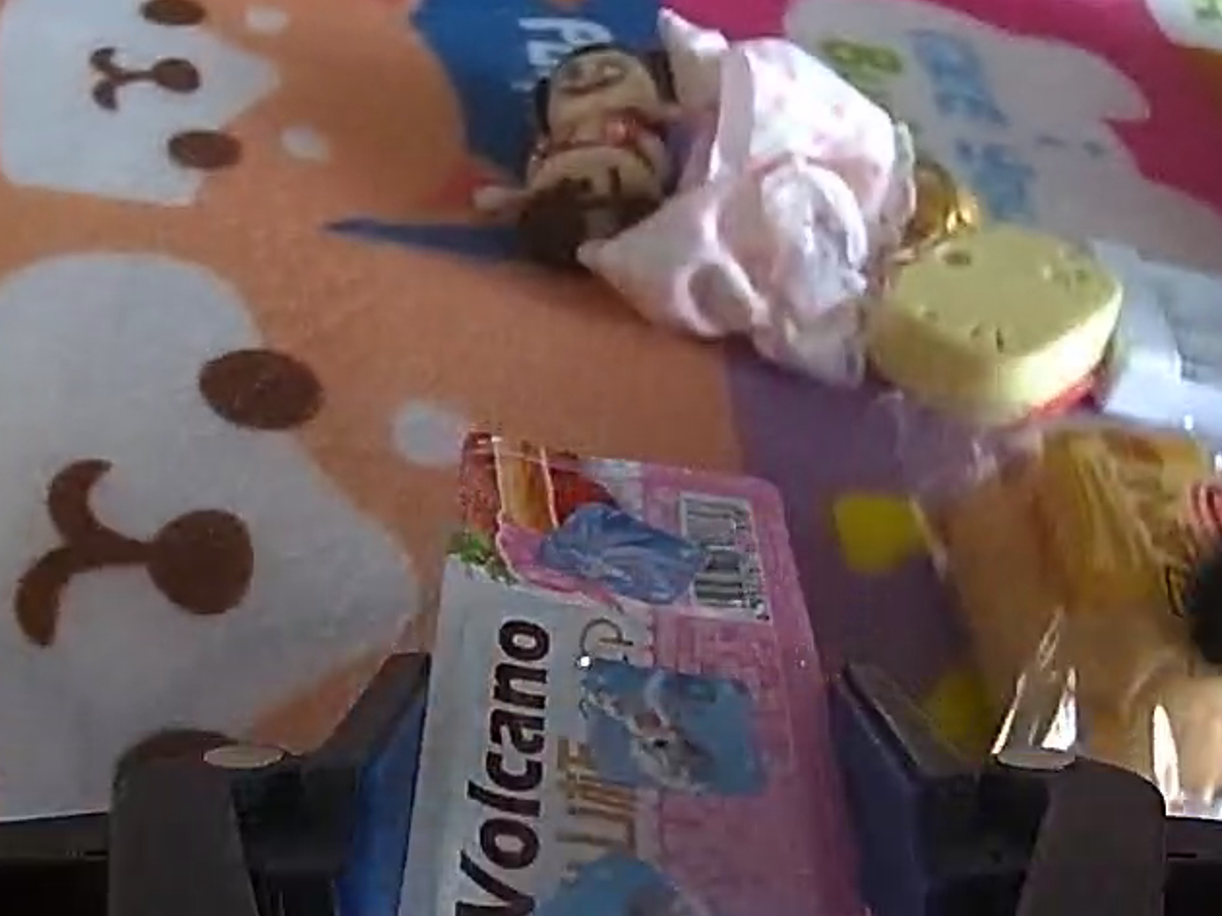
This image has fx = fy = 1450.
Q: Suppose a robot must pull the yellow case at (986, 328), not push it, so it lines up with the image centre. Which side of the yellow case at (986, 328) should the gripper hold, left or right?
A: left
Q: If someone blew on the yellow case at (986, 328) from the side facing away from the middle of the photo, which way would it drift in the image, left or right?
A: left
